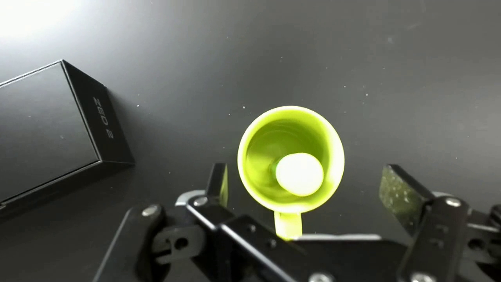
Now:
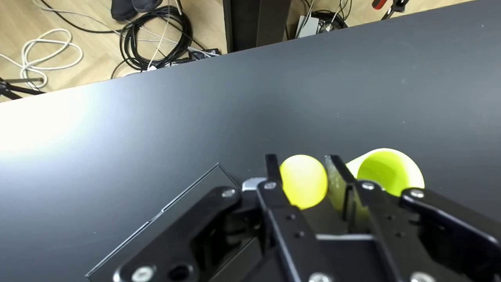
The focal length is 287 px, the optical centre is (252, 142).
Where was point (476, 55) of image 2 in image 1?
out of view
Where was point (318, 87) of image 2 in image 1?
[267, 16]
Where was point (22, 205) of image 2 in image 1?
out of view
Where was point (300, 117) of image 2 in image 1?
[227, 48]
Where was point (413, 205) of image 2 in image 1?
on the gripper
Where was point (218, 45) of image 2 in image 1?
out of view
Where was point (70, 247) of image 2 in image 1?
out of view
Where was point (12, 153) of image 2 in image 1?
out of view
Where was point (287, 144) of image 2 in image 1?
[198, 78]
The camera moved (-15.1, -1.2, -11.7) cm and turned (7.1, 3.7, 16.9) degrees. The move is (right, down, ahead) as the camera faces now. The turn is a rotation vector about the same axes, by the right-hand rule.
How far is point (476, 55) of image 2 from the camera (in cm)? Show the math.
In image 1: out of view, so can't triangulate
Estimated depth ≈ 49.5 cm
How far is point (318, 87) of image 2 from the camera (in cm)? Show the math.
In image 1: (267, 16)
Lens distortion: small
Without the rotation = (267, 16) rotated by (-7.1, -3.7, -16.9) degrees = (218, 59)
Disparity in x = 218 − 318 = -100 px
Pixels from centre = 218 − 252 = -34 px
Depth = (focal length × move right − pixels from centre × move ahead) ÷ disparity = (287 × (-15.1) − (-34) × (-11.7)) ÷ (-100) = (-4333.7 − 397.8) ÷ (-100) = -4731.5 ÷ (-100) = 47.3 cm
